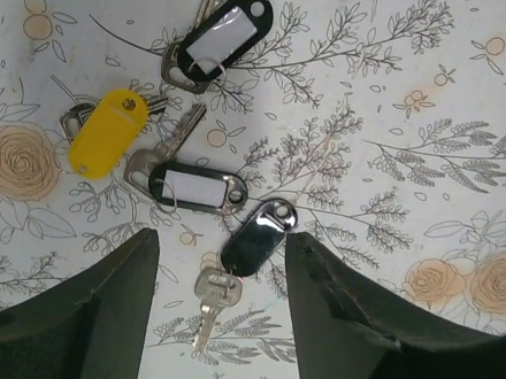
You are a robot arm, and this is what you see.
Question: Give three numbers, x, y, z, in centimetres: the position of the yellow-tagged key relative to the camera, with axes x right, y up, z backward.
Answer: -5.2, 2.9, -20.5

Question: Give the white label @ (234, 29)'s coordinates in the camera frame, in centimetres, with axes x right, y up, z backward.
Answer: 0.2, 6.8, -19.5

